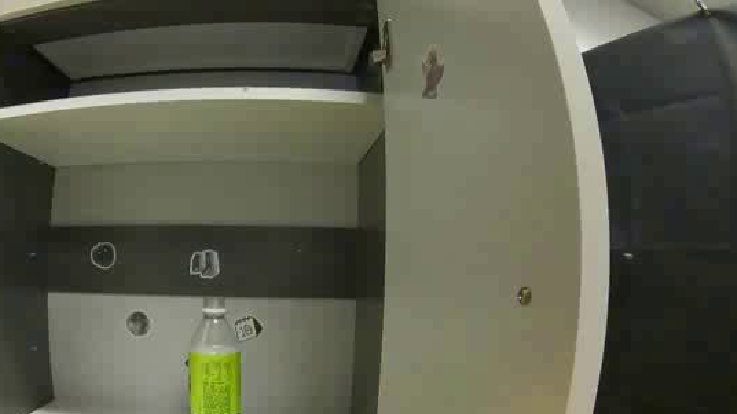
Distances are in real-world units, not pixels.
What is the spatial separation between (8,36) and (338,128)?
0.470 metres

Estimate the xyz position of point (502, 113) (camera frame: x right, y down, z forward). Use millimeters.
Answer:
(68, -55, 213)

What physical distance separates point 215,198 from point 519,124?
0.575 m

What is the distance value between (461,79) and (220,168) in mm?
518

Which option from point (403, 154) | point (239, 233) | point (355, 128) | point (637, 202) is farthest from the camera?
point (637, 202)

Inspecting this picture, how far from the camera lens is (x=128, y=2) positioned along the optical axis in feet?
1.370

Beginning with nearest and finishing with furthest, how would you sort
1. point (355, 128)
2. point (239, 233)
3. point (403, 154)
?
point (403, 154), point (355, 128), point (239, 233)

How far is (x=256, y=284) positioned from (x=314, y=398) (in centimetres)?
23.8

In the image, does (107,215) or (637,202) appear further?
(637,202)

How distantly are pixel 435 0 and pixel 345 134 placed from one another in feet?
0.886

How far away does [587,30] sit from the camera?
184.5 cm

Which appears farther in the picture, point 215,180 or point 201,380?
point 215,180

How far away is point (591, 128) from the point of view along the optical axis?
0.160 m

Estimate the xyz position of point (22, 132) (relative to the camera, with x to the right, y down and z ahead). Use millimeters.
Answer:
(-413, -130, 417)

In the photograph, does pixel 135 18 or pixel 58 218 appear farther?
pixel 58 218

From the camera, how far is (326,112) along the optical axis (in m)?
0.466

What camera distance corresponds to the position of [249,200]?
691 mm

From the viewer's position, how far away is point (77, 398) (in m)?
0.561

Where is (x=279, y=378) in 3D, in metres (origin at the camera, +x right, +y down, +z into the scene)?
(-0.139, 0.314, 0.651)

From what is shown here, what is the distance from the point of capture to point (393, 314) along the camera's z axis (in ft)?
1.228

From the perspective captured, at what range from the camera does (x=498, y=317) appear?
202mm

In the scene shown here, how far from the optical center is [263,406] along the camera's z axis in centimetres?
63.6

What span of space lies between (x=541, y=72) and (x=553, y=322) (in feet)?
0.389
